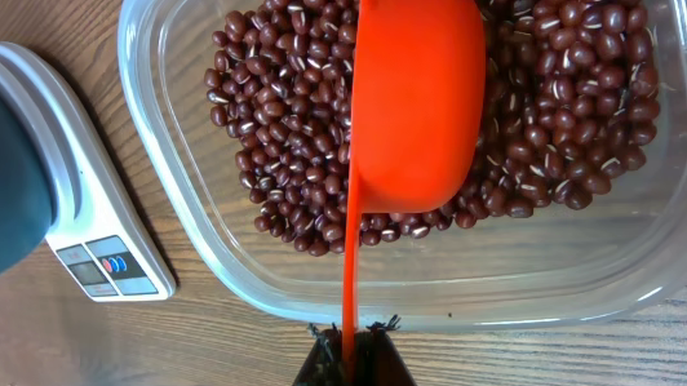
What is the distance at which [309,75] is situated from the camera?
0.450 ft

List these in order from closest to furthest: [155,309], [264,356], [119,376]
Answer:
[264,356] < [155,309] < [119,376]

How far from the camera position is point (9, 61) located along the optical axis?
0.969 ft

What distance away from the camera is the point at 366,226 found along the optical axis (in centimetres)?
14.3

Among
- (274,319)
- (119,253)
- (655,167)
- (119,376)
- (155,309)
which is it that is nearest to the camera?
(655,167)

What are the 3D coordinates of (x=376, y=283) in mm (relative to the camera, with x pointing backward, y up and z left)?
(-214, -46, -17)

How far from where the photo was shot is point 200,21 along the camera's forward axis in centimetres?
21.8

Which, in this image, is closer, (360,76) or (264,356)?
(360,76)

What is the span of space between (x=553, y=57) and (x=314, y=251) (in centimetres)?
10.0

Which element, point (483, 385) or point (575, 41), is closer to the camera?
point (575, 41)

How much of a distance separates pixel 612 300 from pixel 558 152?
0.074 metres

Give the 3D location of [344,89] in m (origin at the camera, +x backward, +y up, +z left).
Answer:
(-0.132, 0.032, 0.000)

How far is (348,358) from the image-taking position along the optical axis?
76 mm

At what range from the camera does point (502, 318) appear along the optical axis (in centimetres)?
17.9

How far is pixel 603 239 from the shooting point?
5.68 inches

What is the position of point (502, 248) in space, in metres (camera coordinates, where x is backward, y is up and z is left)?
(-0.168, -0.023, -0.065)

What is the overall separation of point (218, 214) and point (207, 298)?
86 millimetres

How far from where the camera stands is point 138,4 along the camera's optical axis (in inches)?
4.85

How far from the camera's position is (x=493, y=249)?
17.0cm

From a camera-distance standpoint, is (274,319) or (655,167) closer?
(655,167)

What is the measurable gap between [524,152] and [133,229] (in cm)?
28.6

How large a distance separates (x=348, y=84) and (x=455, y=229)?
0.081m

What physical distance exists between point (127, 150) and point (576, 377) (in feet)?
1.001
